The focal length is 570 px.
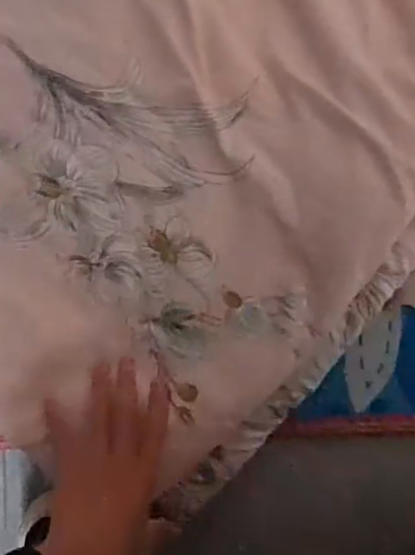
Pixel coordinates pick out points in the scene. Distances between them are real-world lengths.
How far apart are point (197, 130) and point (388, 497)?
1.274 ft

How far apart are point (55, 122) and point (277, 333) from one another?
271 mm

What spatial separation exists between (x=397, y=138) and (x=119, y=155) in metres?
0.231

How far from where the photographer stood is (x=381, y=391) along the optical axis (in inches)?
23.29

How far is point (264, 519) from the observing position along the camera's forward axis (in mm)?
601

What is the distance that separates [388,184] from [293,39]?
0.145 m

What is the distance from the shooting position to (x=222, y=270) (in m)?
0.500

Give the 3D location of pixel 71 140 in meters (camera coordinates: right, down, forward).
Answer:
(-0.123, -0.125, 0.494)

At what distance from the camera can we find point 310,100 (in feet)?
1.530

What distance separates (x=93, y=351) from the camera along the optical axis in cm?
52.1

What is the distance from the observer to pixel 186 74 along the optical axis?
481 millimetres

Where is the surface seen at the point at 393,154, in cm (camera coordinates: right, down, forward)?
(14.4, -9.9, 45.2)

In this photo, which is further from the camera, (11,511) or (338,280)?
(11,511)

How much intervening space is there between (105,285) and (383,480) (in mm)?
324

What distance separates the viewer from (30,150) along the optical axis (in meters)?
0.493

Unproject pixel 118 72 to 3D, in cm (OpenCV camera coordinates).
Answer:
(-8.1, -18.5, 48.8)

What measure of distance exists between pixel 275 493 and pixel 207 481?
0.087m

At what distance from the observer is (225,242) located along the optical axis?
497 mm

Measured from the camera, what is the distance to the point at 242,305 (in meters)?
0.502

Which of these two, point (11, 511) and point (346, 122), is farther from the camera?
point (11, 511)
